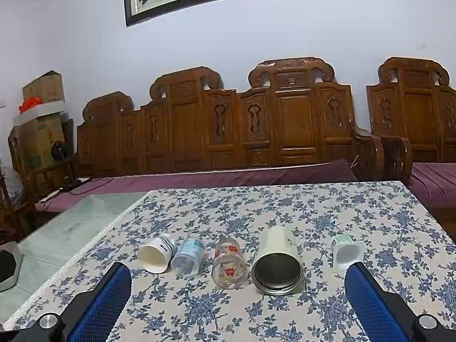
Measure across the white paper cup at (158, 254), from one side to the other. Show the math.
True size ≈ 6.7 cm
Edge pixels: (150, 241), (167, 268)
Size in the image = √((167 - 150)² + (268 - 241)²) = 32 px
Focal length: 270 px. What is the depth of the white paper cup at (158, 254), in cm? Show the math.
Distance from the camera = focal length × true size / size in the image = 270 × 6.7 / 32 = 56.5 cm
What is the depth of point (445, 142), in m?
1.25
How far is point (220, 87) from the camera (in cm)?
160.9
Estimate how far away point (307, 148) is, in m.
1.50
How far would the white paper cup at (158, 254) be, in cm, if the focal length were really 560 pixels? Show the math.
Distance from the camera = focal length × true size / size in the image = 560 × 6.7 / 32 = 117.2 cm
